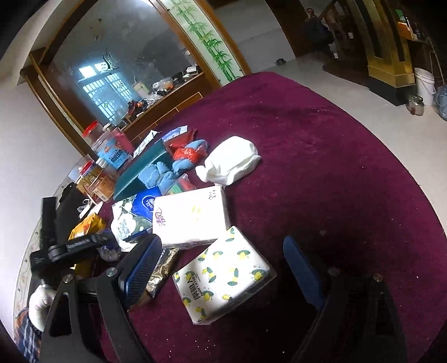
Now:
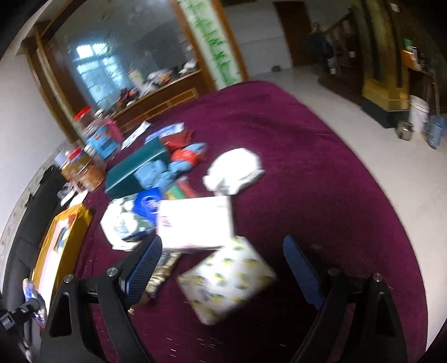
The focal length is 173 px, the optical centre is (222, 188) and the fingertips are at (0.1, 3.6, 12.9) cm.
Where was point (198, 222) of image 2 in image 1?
[190, 215]
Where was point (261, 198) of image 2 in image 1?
[259, 185]
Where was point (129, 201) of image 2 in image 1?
[129, 202]
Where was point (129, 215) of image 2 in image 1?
[129, 215]
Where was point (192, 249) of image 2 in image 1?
[187, 244]
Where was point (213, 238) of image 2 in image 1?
[207, 231]
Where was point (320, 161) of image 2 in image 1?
[322, 138]
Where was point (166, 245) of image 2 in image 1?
[163, 242]
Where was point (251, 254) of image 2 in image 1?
[243, 245]
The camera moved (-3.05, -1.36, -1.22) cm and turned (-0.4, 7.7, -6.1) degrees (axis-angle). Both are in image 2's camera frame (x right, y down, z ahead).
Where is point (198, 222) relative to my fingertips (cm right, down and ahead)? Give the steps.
Same point in image 1: (190, 215)
Lens distortion: small
With the camera's turn undone = (190, 215) rotated by (0.4, -7.7, 6.1) degrees = (163, 210)
Shift in x = 163 - 198 = -35 px
Pixels from centre = 163 - 222 = -59 px
Depth = (focal length * move right - pixels from centre * move ahead) / shift = (173 * (-3.05) - (-59) * (-1.22)) / (-35) = (-527.65 - 71.98) / (-35) = -599.63 / (-35) = 17.1 cm
Right of the camera = (x - centre x) * depth / focal length = (198 - 222) * 17.1 / 173 = -2.4 cm
Down from the camera = (y - centre y) * depth / focal length = (222 - 188) * 17.1 / 173 = 3.4 cm
Offset = (right, down, depth) - fingertips = (-2.4, 3.4, 17.1) - (0.1, 3.6, 12.9) = (-2.5, -0.2, 4.2) cm
Between the fingers? no
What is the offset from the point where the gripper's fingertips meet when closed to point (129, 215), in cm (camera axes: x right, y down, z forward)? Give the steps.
Same point in image 1: (129, 215)
Lens distortion: noticeable, but triangulation still works here
With the camera's turn undone = (129, 215) rotated by (0.4, -7.7, 6.1) degrees = (94, 204)
Shift in x = 94 - 129 = -35 px
Pixels from centre = 94 - 222 = -128 px
Depth = (focal length * move right - pixels from centre * move ahead) / shift = (173 * (-3.05) - (-128) * (-1.22)) / (-35) = (-527.65 - 156.16) / (-35) = -683.81 / (-35) = 19.5 cm
Right of the camera ~ -11.8 cm
Down from the camera ~ 3.4 cm
Offset = (right, down, depth) - fingertips = (-11.8, 3.4, 19.5) - (0.1, 3.6, 12.9) = (-11.9, -0.2, 6.6) cm
Between the fingers? no
